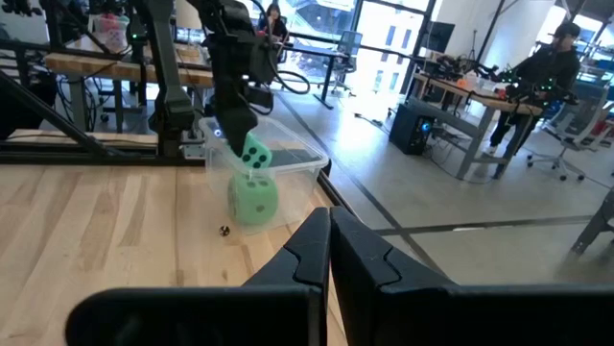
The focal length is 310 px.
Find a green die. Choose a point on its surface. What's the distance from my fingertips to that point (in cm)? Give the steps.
Where the fingertips would meet: at (335, 223), depth ≈ 10.9 cm
Green die: at (252, 192), depth ≈ 55.1 cm
Ahead = object depth - fingertip depth = 55.1 - 10.9 = 44.2 cm
Right of the fingertips ≈ -10.3 cm
Down from the fingertips ≈ 2.1 cm
Distance = √(ahead² + right² + down²) = √(44.2² + (-10.3)² + 2.1²) = 45.4 cm
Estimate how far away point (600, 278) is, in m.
2.092
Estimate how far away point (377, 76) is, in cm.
486.4
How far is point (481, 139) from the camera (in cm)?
302.2
